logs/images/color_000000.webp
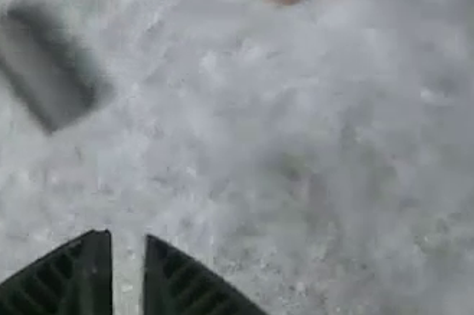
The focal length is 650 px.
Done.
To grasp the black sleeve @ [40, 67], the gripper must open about 2.2 cm.
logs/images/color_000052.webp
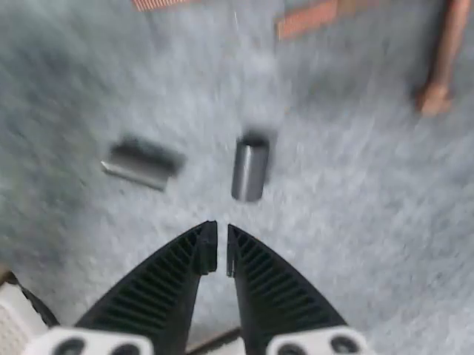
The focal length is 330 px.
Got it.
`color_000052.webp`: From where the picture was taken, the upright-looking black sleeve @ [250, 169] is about 17.5 cm away.
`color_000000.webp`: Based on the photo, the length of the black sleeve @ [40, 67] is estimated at 3.7 cm.
